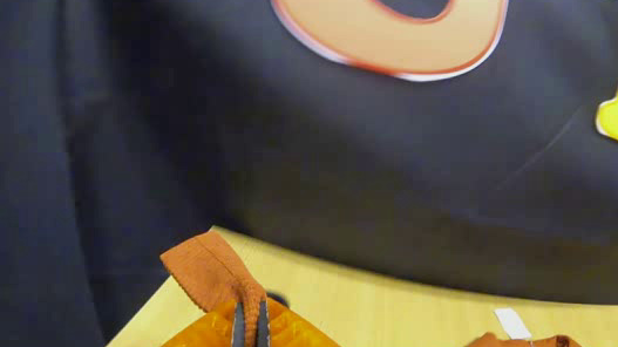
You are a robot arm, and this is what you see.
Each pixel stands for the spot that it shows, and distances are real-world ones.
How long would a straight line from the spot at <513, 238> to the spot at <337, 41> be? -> ~15.0 inches
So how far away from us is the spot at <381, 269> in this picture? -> About 21.9 inches from the camera.
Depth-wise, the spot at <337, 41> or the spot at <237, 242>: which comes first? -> The spot at <337, 41> is closer.
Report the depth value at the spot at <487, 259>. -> Depth: 19.6 inches.
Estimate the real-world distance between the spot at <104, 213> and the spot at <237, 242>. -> Estimated: 8.6 inches.
